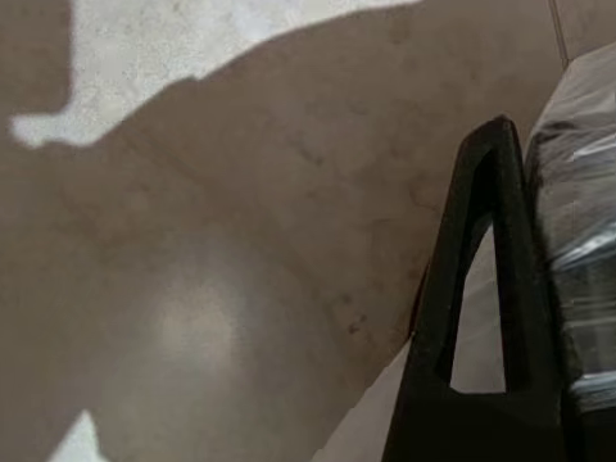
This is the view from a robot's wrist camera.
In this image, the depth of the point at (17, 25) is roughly 12 in.
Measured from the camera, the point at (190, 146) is 13 in away.
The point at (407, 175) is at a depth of 14 in.
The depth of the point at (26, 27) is 12 in.
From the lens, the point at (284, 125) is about 13 in away.
